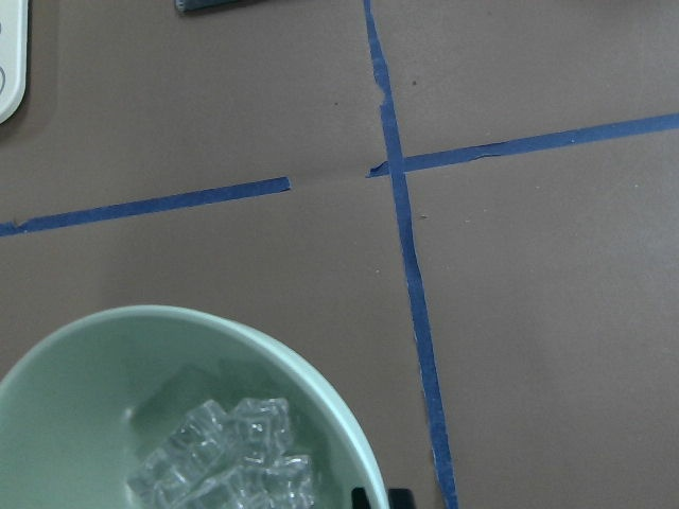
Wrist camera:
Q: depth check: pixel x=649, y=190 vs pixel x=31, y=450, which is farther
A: pixel x=649, y=190
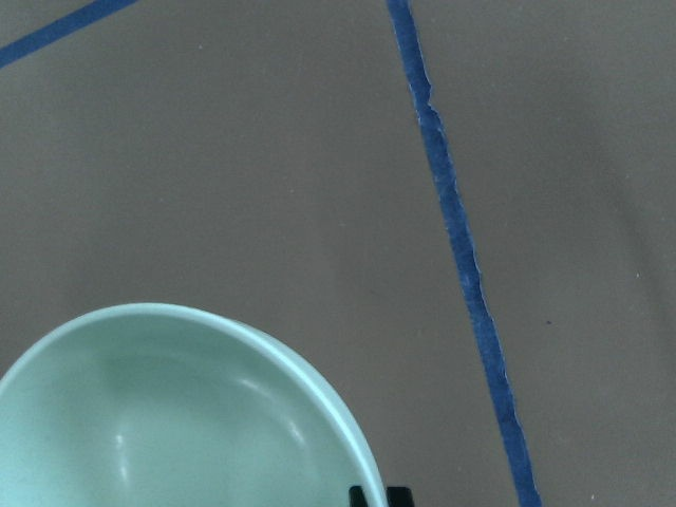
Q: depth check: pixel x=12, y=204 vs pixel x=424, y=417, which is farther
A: pixel x=12, y=204
